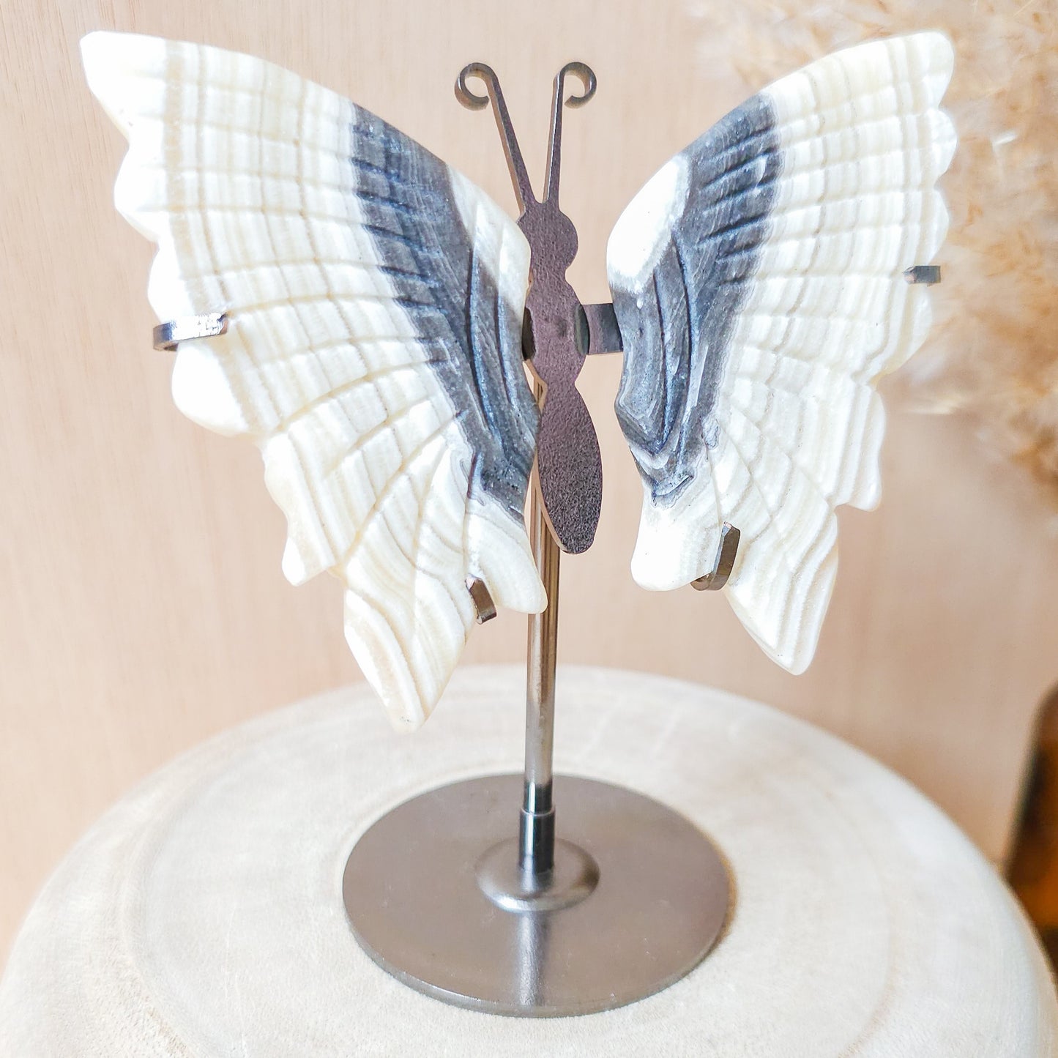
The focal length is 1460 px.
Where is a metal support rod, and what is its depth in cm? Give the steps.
Pixel: (539, 703)
Opposite edges: (535, 877), (539, 386)
Apparent size = sqrt((539 - 535)^2 + (877 - 386)^2) = 491 px
Physical size ≈ 8.2 cm
Depth = focal length * physical size / apparent size = 1460 * 8.2 / 491 = 24.4 cm
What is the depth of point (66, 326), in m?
0.324
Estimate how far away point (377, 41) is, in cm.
31.7
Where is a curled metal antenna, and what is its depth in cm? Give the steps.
Pixel: (501, 124)
Opposite edges: (470, 62), (531, 202)
Apparent size = sqrt((531 - 470)^2 + (202 - 62)^2) = 153 px
Physical size ≈ 2.2 cm
Depth = focal length * physical size / apparent size = 1460 * 2.2 / 153 = 21.0 cm
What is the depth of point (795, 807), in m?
0.284
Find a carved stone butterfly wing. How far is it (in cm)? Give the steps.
Pixel: (341, 340)
Opposite edges: (198, 49), (473, 620)
Apparent size = sqrt((473 - 198)^2 + (620 - 49)^2) = 634 px
Physical size ≈ 8.3 cm
Depth = focal length * physical size / apparent size = 1460 * 8.3 / 634 = 19.1 cm
